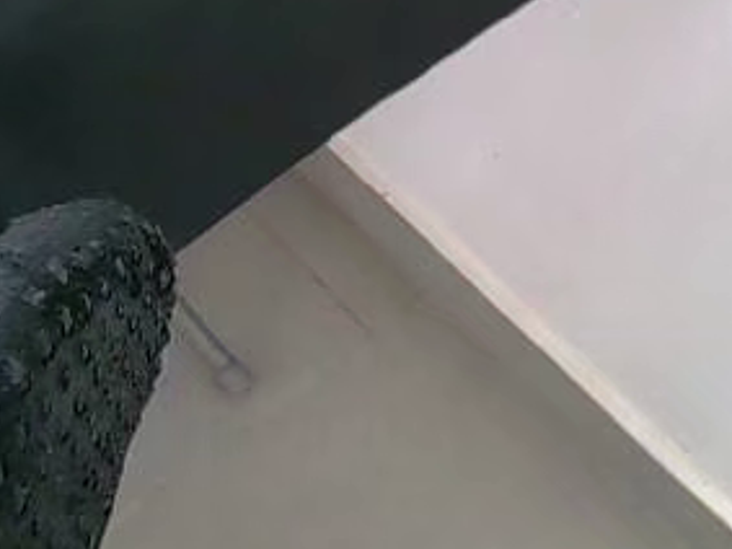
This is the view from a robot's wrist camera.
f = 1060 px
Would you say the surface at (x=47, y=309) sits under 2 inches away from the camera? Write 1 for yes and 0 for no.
0
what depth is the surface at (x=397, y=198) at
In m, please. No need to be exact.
0.96 meters.
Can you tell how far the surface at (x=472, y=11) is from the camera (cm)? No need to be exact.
36 centimeters.
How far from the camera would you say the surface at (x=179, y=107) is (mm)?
283 millimeters.
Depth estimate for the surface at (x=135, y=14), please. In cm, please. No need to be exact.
26 centimeters.
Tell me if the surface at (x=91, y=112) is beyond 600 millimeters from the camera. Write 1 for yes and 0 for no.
0
